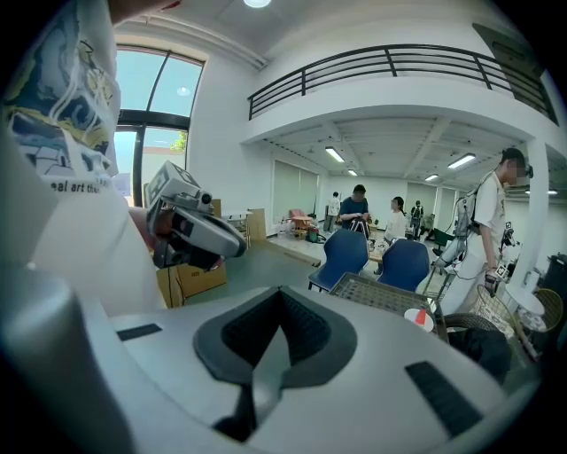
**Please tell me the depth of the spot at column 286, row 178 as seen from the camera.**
It's about 185.9 inches away.

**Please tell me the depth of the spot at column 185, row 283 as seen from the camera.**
It's about 48.8 inches away.

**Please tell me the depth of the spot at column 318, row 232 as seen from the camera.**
It's about 166.1 inches away.

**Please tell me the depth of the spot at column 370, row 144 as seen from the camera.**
It's about 109.6 inches away.

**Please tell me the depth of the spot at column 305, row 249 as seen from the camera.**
It's about 135.2 inches away.

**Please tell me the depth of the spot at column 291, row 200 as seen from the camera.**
It's about 206.7 inches away.

